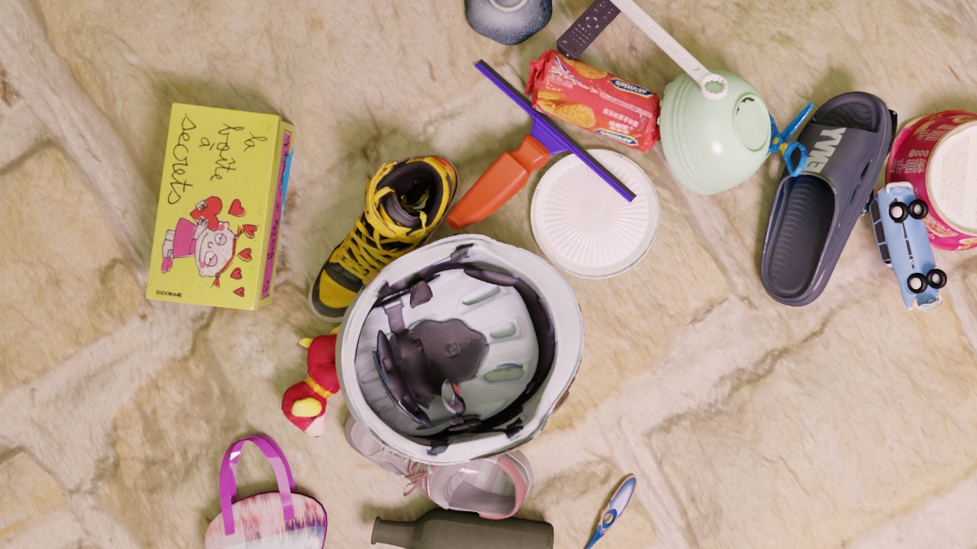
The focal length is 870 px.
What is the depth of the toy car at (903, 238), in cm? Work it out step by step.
Edge pixels: (890, 182), (926, 309)
Real size across the view ≈ 15.5 cm
Size in pixels = √((926 - 890)² + (309 - 182)²) = 132 px
Depth = focal length · real size / size in pixels = 870 · 15.5 / 132 = 102.2 cm
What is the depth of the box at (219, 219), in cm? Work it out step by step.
Edge pixels: (233, 109), (206, 305)
Real size across the view ≈ 22.4 cm
Size in pixels = √((233 - 206)² + (305 - 109)²) = 198 px
Depth = focal length · real size / size in pixels = 870 · 22.4 / 198 = 98.4 cm
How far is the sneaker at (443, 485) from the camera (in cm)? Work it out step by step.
Edge pixels: (346, 439), (533, 479)
Real size across the view ≈ 22.0 cm
Size in pixels = √((533 - 346)² + (479 - 439)²) = 191 px
Depth = focal length · real size / size in pixels = 870 · 22.0 / 191 = 100.2 cm
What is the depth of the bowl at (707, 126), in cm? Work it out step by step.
Edge pixels: (714, 71), (714, 194)
Real size across the view ≈ 14.1 cm
Size in pixels = 194 - 71 = 123 px
Depth = focal length · real size / size in pixels = 870 · 14.1 / 123 = 99.7 cm
